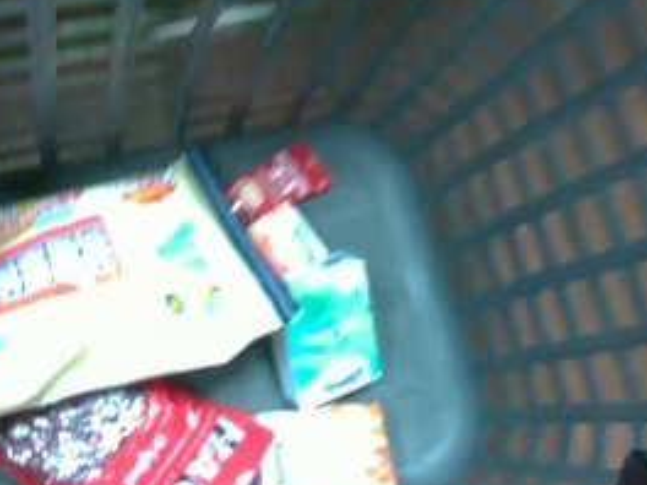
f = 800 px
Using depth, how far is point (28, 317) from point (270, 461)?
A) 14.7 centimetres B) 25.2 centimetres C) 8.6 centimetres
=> A
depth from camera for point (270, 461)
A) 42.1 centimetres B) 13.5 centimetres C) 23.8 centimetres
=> A
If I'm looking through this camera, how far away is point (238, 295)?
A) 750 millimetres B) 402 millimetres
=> B
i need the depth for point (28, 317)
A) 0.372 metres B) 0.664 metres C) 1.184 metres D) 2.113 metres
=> A
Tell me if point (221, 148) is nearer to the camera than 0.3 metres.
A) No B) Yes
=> A
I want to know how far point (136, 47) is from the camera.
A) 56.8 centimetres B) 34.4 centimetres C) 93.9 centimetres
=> B
